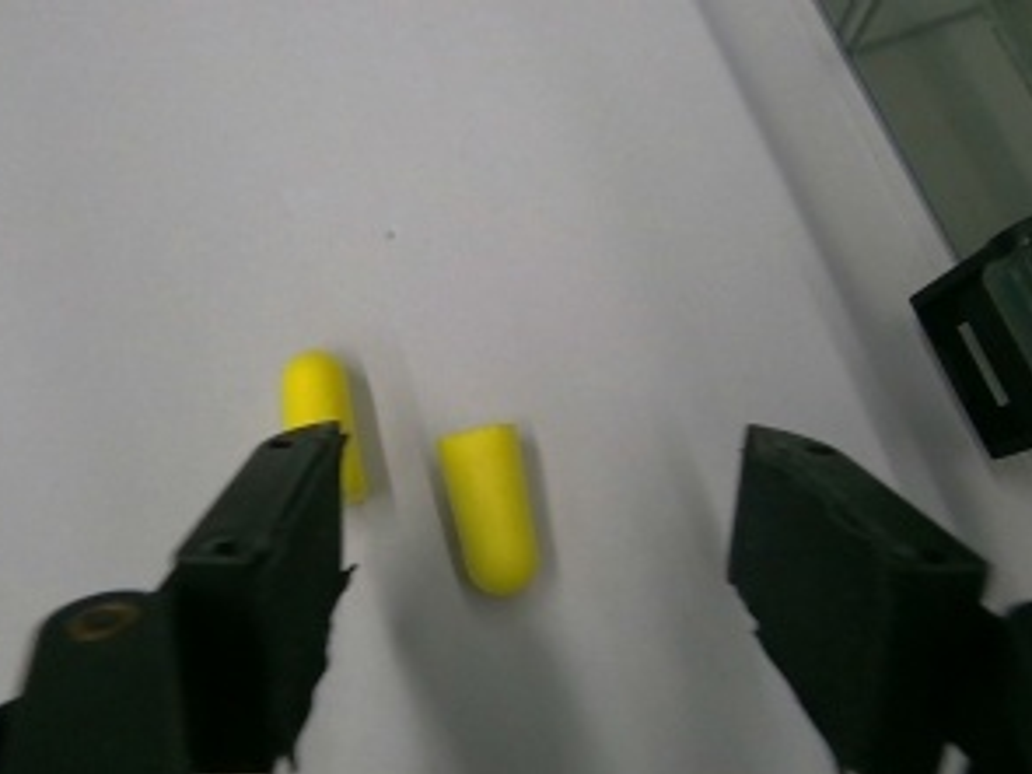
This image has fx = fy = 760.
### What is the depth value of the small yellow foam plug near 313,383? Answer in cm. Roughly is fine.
Depth: 12cm.

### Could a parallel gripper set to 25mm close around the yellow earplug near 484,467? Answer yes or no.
Yes.

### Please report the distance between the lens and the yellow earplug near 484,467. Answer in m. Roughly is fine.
Approximately 0.11m.

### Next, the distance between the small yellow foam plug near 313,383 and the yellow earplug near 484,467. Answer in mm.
I get 30mm.

